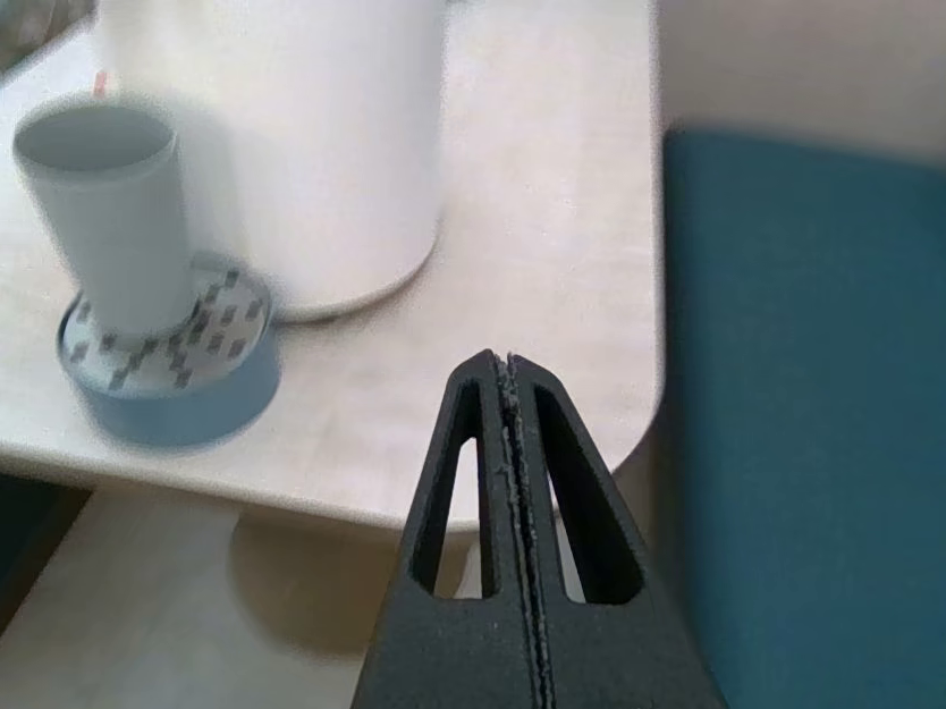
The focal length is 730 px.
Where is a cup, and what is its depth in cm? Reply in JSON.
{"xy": [95, 145], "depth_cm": 38.3}
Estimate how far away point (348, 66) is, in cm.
37.7
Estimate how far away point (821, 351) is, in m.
0.913
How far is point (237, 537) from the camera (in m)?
1.195
